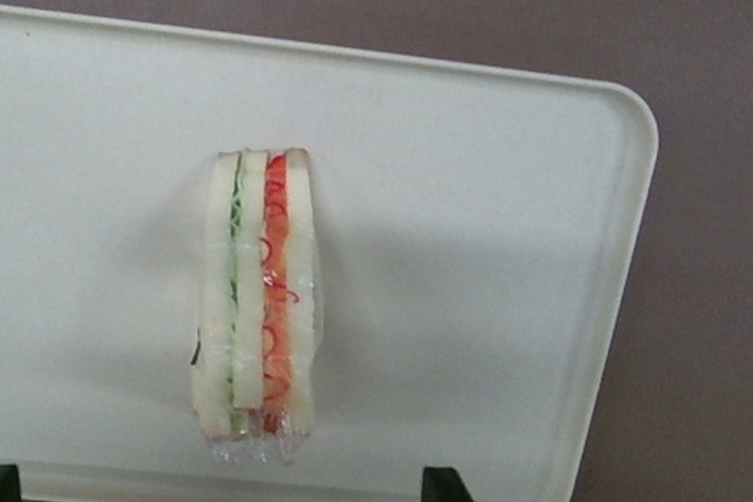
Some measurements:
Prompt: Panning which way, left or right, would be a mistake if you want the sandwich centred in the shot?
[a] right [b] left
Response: a

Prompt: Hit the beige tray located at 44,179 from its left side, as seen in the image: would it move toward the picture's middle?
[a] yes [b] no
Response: a

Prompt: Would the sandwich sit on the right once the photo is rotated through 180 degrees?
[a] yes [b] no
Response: a

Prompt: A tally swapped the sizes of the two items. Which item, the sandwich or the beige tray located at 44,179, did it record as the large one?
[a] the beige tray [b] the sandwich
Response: b

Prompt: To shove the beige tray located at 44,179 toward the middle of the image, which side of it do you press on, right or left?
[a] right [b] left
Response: b

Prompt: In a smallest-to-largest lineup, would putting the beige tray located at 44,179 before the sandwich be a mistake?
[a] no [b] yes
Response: b

